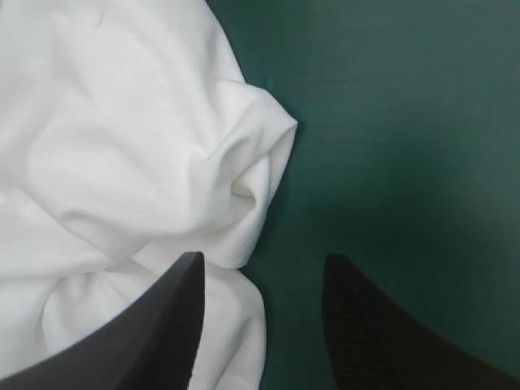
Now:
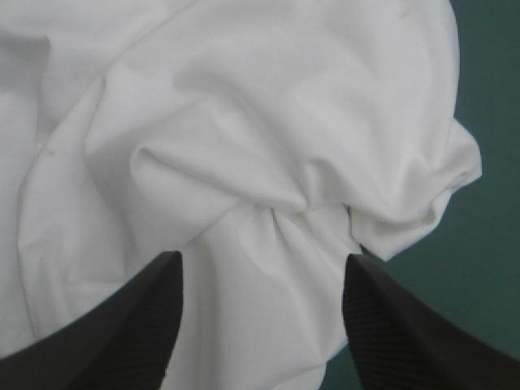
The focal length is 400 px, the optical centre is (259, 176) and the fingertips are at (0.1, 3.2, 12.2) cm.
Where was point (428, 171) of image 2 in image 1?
[206, 156]
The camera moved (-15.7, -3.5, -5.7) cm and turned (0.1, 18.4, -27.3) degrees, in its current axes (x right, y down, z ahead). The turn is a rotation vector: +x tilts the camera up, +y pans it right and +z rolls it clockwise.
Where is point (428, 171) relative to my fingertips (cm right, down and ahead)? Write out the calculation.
In image 1: (206, 156)
Lens distortion: small
With the camera's turn undone = (206, 156) rotated by (-0.1, -18.4, 27.3) degrees = (87, 98)
Disparity in x = 87 - 428 = -341 px
Pixels from centre = 87 - 259 = -172 px
Depth = (focal length * move right - pixels from centre * move ahead) / disparity = (400 * (-15.7) - (-172) * (-5.7)) / (-341) = (-6280 - 980.4) / (-341) = -7260.4 / (-341) = 21.3 cm
Right of the camera = (x - centre x) * depth / focal length = (428 - 259) * 21.3 / 400 = 9.0 cm
Down from the camera = (y - centre y) * depth / focal length = (171 - 176) * 21.3 / 400 = -0.3 cm
From the fingertips = (right, down, depth) - fingertips = (9.0, -0.3, 21.3) - (0.1, 3.2, 12.2) = (8.9, -3.5, 9.1) cm
Between the fingers? no
